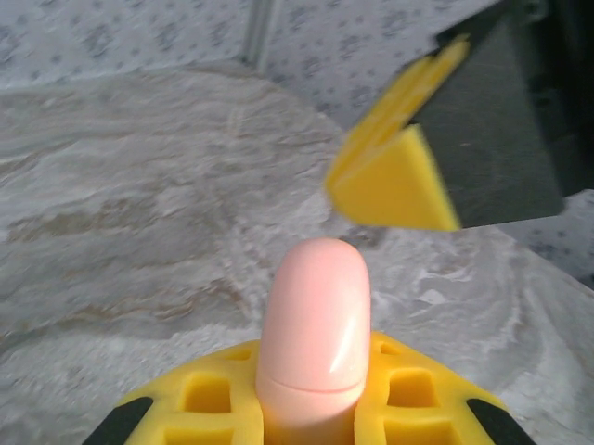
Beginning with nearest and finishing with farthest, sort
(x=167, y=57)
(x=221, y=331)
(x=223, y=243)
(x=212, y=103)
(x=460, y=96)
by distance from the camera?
(x=460, y=96), (x=221, y=331), (x=223, y=243), (x=212, y=103), (x=167, y=57)

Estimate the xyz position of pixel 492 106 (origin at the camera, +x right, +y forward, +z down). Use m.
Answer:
(0.052, 0.098, -0.032)

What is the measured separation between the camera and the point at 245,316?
30.3 cm

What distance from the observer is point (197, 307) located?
29.5 cm

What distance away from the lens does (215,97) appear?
554mm

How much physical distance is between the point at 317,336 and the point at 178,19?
647 millimetres

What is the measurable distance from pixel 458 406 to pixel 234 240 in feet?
1.031

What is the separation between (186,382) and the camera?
67 millimetres

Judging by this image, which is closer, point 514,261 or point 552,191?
point 552,191

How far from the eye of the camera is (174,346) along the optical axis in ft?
0.876

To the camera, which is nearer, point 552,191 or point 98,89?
point 552,191

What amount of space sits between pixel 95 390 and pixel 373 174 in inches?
9.06

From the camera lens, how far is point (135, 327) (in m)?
0.267

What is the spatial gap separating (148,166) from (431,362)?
387 mm

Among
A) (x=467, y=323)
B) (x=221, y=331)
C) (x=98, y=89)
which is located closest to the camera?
(x=221, y=331)

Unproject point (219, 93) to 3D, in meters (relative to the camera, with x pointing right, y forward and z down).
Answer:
(-0.128, 0.568, -0.203)

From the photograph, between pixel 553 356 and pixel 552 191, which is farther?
pixel 553 356

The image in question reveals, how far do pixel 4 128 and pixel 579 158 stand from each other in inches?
18.58

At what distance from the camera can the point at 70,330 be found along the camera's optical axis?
0.251m

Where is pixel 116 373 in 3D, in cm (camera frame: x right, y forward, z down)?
(-12.4, 24.1, 10.1)

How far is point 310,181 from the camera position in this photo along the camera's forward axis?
0.476 m

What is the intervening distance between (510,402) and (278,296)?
0.358 m

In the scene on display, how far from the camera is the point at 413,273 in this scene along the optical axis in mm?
411
